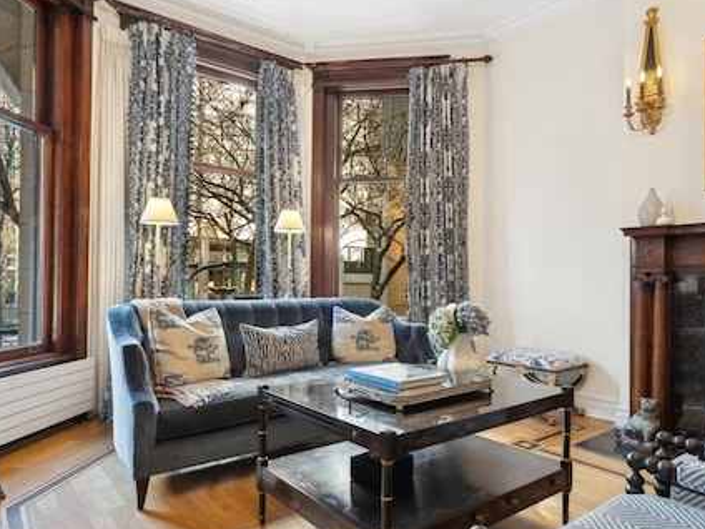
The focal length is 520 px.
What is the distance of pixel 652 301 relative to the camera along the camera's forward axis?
10.1 feet

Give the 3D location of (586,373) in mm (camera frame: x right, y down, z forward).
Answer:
(1712, 802, 3759)

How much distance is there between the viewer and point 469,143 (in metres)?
4.54

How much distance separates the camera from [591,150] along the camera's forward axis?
3811 mm

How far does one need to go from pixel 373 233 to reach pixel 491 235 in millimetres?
1105

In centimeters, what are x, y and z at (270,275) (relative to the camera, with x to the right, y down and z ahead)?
(-69, 10, 439)

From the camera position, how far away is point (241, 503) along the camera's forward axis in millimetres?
2249

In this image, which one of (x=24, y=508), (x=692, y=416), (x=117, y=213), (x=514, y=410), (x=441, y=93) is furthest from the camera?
(x=441, y=93)

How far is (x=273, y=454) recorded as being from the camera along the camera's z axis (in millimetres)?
2628

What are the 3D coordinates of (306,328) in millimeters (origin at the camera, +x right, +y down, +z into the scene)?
(-288, 409, 3271)

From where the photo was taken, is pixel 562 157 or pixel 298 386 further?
pixel 562 157

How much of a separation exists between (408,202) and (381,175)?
1.67 feet

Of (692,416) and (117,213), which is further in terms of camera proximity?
(117,213)

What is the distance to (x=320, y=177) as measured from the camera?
15.9ft

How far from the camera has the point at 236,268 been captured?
4.57 m

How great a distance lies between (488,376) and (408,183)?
2682 mm

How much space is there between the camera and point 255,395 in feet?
8.34

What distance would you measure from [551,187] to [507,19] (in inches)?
56.9

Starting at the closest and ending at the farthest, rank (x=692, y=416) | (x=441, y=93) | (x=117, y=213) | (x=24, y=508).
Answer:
(x=24, y=508)
(x=692, y=416)
(x=117, y=213)
(x=441, y=93)

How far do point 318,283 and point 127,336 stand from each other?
235 cm

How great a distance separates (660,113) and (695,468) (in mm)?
2541

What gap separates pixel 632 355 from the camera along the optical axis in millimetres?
3159
